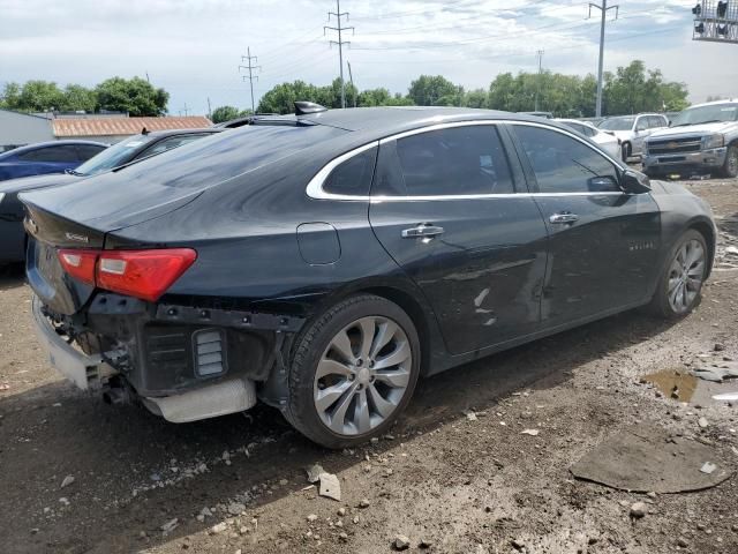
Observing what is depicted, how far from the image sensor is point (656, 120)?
21094 mm

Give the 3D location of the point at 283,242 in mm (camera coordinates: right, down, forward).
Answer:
(-388, -154, 2828)

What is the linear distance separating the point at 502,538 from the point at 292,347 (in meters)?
1.21

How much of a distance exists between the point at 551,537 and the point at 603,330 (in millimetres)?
2681

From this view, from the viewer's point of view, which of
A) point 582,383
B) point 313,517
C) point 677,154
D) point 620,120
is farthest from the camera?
point 620,120

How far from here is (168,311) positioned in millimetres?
2576

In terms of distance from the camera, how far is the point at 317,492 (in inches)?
113

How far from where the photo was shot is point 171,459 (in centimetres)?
313

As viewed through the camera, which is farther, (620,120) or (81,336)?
(620,120)

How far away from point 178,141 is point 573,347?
5.38 m

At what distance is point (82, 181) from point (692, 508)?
3524 millimetres

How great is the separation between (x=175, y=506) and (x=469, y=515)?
51.0 inches

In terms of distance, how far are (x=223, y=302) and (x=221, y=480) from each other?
91 cm

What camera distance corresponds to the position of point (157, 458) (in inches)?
124

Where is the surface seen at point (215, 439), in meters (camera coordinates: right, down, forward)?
(-0.82, 0.86, 3.34)

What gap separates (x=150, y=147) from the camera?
7.34 m

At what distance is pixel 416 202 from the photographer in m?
3.34

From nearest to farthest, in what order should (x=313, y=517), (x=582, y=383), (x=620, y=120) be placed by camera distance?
(x=313, y=517), (x=582, y=383), (x=620, y=120)

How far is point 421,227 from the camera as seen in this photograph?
10.8ft

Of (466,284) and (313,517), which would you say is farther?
(466,284)

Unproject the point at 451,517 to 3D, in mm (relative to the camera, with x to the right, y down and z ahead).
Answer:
(354, 1033, 2689)

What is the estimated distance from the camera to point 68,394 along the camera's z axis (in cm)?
393

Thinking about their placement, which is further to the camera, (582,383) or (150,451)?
(582,383)
